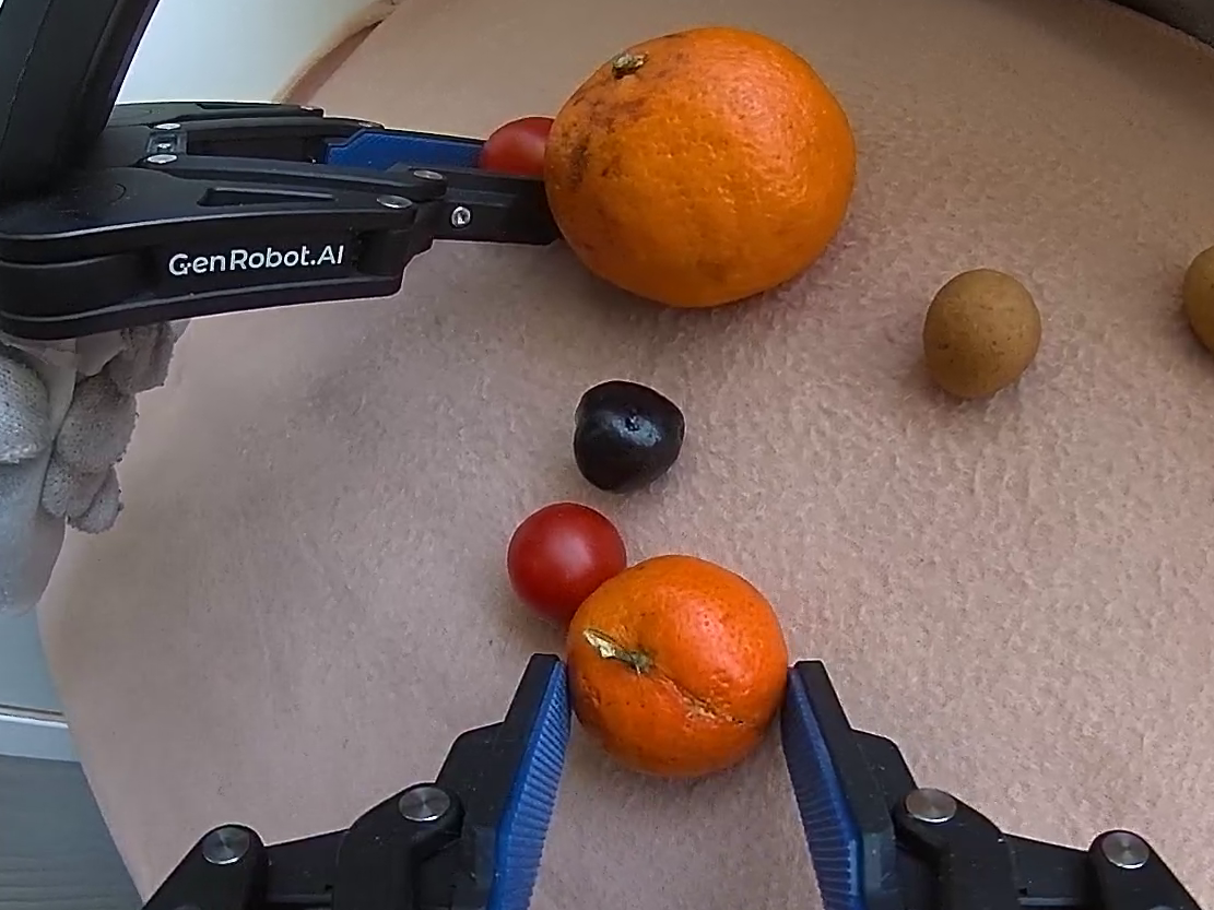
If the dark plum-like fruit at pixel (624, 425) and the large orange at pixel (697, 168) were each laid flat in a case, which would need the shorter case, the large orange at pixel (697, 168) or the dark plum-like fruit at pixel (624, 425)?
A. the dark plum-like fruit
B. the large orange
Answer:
A
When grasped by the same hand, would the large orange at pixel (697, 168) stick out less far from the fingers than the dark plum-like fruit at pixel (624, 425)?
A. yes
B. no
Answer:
B
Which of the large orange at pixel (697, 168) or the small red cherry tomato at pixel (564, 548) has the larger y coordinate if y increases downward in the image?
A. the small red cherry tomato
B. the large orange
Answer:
A
